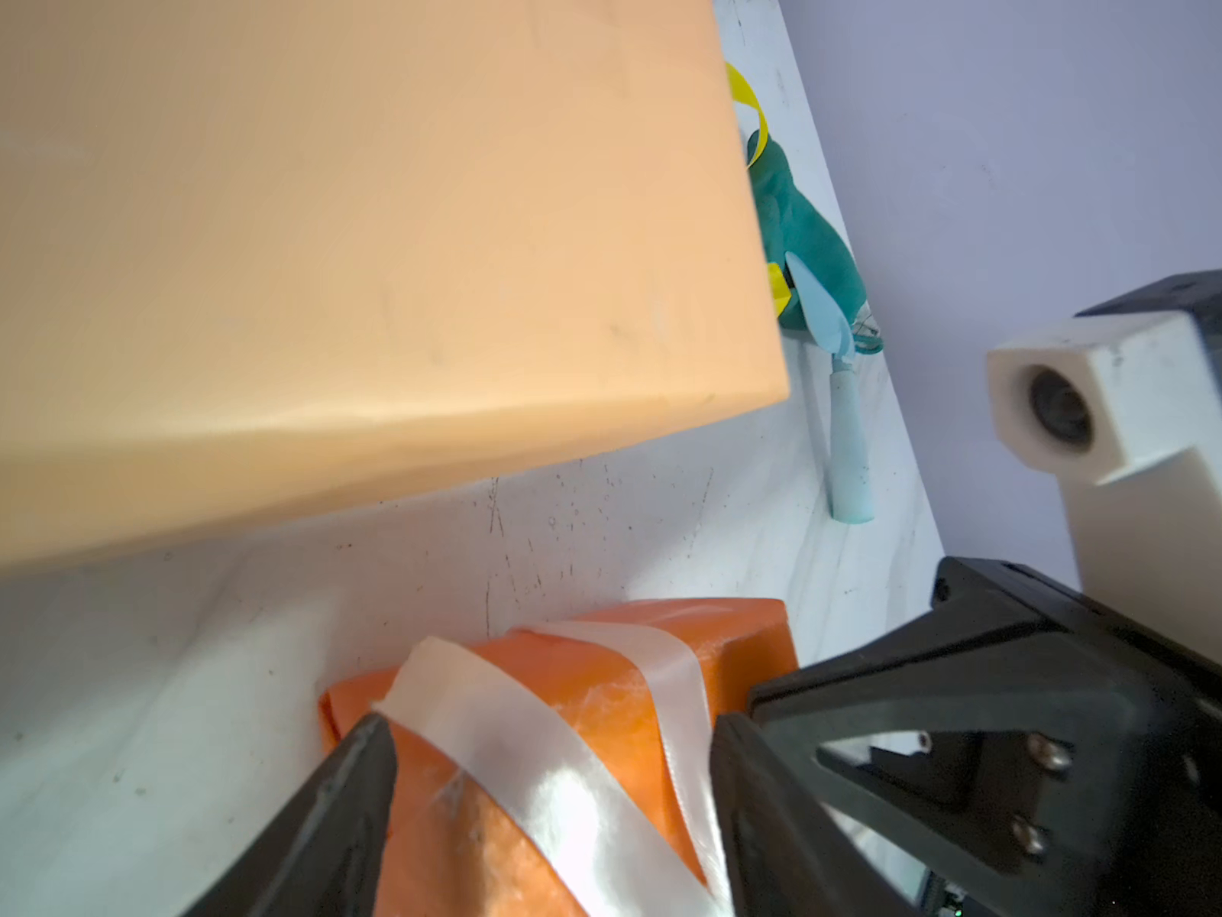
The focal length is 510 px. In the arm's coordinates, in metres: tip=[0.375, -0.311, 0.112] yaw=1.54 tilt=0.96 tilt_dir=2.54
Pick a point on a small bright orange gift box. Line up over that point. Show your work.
Small bright orange gift box: pixel (463, 864)
Going straight down, the gripper lands at: (524, 731)
Offset right in the image ≈ -0.011 m
Offset up in the image ≈ -0.020 m
Image right, in the arm's axes = (cos(yaw), sin(yaw)) = (cos(1.54), sin(1.54)) = (0.031, 1.000)
Image up, in the arm's axes = (-sin(yaw), cos(yaw)) = (-1.000, 0.031)
Move = offset right × image right + offset up × image up = -0.011 × (0.031, 1.000) + (-0.020) × (-1.000, 0.031) = (0.020, -0.012) m
Goal = tip + move = (0.375, -0.311) + (0.020, -0.012) = (0.395, -0.323) m
Distance to move = √(0.020² + (-0.012)²) = 0.023 m
Already lined up (within 0.02 m)? 0.023 ≥ 0.02, so no
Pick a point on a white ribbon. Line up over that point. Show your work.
White ribbon: pixel (585, 832)
Going straight down, the gripper lands at: (524, 731)
Offset right in the image ≈ 0.014 m
Offset up in the image ≈ -0.019 m
Image right, in the arm's axes = (cos(yaw), sin(yaw)) = (cos(1.54), sin(1.54)) = (0.031, 1.000)
Image up, in the arm's axes = (-sin(yaw), cos(yaw)) = (-1.000, 0.031)
Move = offset right × image right + offset up × image up = 0.014 × (0.031, 1.000) + (-0.019) × (-1.000, 0.031) = (0.019, 0.013) m
Goal = tip + move = (0.375, -0.311) + (0.019, 0.013) = (0.394, -0.298) m
Distance to move = √(0.019² + 0.013²) = 0.023 m
Already lined up (within 0.02 m)? 0.023 ≥ 0.02, so no
